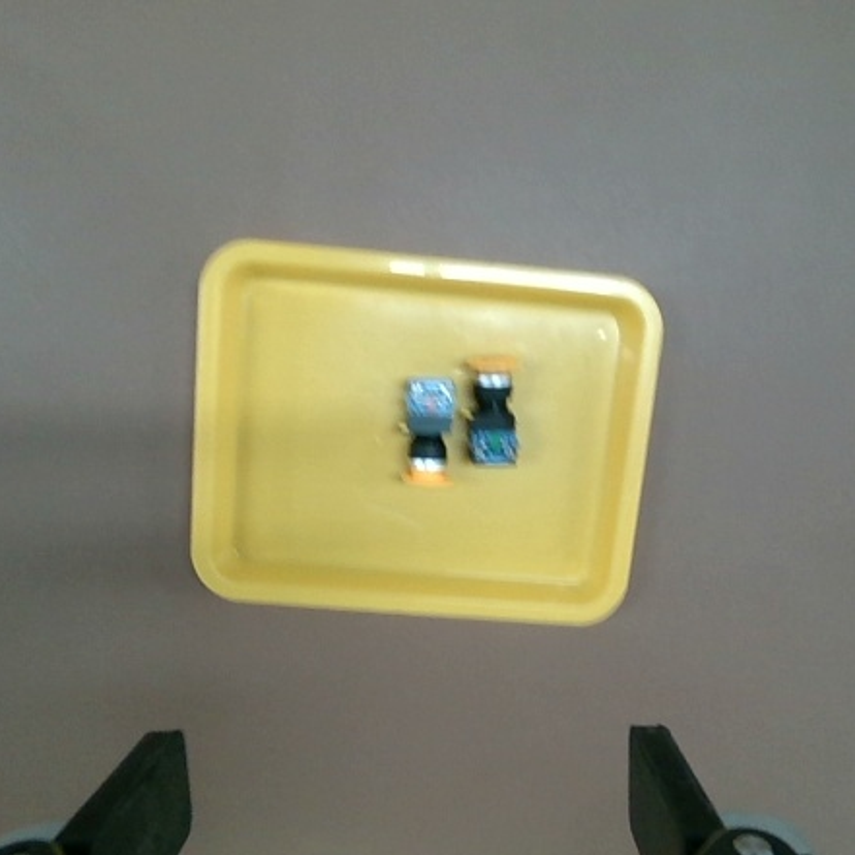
Operator: Give me the width of the yellow tray at pixel x=309, y=518, please.
Robot: 335 mm
